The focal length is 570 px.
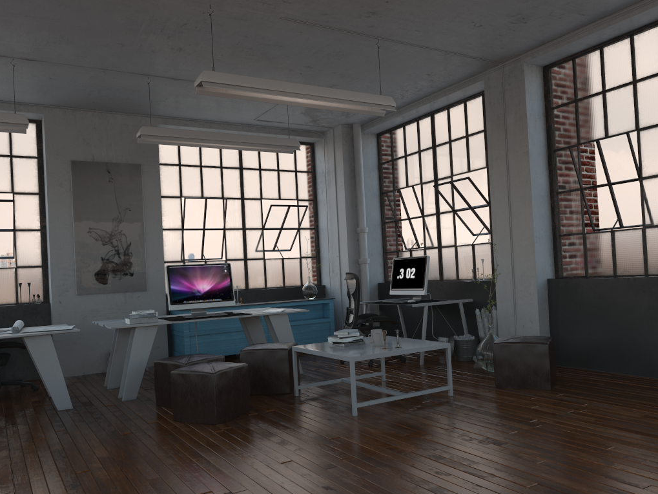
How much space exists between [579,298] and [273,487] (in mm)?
4010

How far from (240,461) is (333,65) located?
424 centimetres

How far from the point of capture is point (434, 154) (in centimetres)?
770

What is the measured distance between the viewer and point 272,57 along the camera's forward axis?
18.9ft

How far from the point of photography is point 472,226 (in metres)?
7.44

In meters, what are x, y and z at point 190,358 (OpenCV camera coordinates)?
(-1.20, 0.96, 4.92)

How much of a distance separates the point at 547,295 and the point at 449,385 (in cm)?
191

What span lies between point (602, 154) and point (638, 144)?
0.32 m

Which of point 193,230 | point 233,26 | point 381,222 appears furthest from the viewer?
point 381,222

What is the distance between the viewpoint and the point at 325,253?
8937 millimetres

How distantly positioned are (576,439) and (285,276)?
19.1 feet

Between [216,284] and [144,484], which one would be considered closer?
[144,484]

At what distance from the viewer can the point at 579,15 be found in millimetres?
5187

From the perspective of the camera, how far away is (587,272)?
5.79m

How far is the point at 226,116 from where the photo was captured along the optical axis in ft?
25.4

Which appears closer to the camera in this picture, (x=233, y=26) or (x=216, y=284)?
(x=233, y=26)

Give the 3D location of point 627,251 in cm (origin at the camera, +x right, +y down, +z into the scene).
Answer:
(283, 4, 543)

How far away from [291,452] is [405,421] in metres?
0.98

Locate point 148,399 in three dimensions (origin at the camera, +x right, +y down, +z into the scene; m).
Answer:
(-1.67, 1.41, 5.25)

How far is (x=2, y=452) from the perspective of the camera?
3.79 m

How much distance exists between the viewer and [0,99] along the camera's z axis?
21.6ft

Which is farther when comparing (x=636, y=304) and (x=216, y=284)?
(x=216, y=284)

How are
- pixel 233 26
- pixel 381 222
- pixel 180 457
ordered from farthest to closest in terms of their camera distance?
1. pixel 381 222
2. pixel 233 26
3. pixel 180 457
